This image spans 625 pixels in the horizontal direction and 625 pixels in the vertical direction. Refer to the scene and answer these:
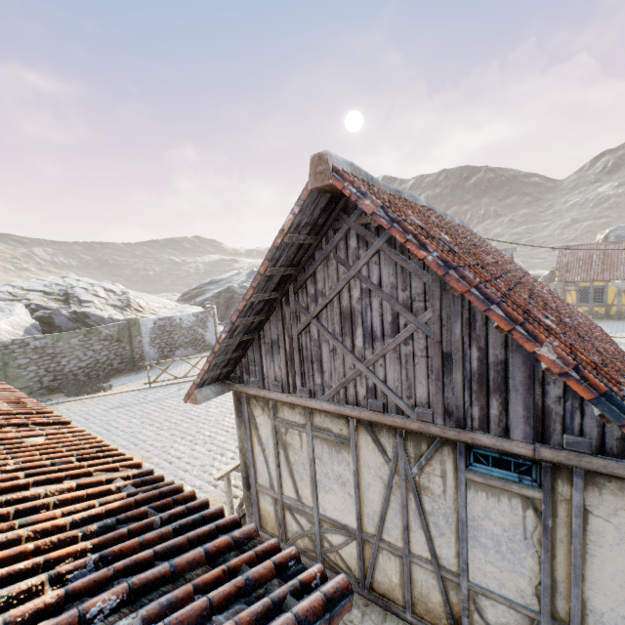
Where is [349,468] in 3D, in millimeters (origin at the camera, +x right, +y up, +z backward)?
(539, -2292, -4598)

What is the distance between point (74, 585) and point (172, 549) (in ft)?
1.67

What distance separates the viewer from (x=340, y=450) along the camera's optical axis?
465cm

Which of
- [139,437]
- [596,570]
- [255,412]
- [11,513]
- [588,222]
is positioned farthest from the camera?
[588,222]

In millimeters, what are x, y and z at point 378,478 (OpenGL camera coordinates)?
(913, -2293, -4328)

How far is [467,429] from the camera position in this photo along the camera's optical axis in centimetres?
331

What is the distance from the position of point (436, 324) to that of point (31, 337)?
19.7 m

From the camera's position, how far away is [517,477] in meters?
3.33

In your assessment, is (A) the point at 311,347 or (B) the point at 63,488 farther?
(A) the point at 311,347

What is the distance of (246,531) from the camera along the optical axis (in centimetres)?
218

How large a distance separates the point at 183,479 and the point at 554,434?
8.13 meters

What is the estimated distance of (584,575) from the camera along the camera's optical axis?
3100mm

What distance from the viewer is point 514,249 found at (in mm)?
28641

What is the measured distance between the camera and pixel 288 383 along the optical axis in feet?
15.4

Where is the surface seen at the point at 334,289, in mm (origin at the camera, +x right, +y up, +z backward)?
(280, 293, -3986)

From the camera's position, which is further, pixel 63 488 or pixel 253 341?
pixel 253 341

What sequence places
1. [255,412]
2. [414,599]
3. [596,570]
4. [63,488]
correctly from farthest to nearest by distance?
[255,412] → [414,599] → [596,570] → [63,488]

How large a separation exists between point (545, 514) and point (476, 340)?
1.92 metres

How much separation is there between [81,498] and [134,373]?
18.5 meters

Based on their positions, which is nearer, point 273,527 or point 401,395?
point 401,395

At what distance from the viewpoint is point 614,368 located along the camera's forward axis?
3242 mm

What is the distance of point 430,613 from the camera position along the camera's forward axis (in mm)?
4148

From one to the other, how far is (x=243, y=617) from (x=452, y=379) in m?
2.70
